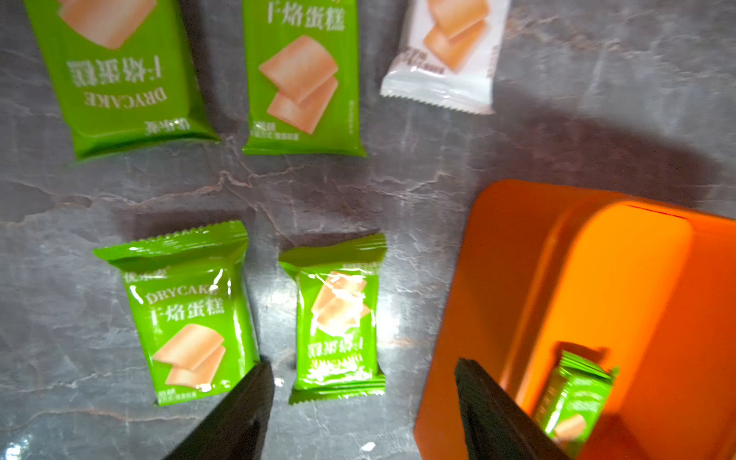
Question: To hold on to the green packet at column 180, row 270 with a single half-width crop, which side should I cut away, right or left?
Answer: right

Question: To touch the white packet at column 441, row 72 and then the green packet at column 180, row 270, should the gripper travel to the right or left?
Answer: left

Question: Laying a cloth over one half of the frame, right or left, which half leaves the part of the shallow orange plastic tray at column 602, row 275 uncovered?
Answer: left

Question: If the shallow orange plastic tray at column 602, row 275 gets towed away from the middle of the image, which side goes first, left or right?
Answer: right

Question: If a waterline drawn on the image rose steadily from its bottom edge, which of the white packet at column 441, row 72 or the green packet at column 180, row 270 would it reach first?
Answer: the green packet

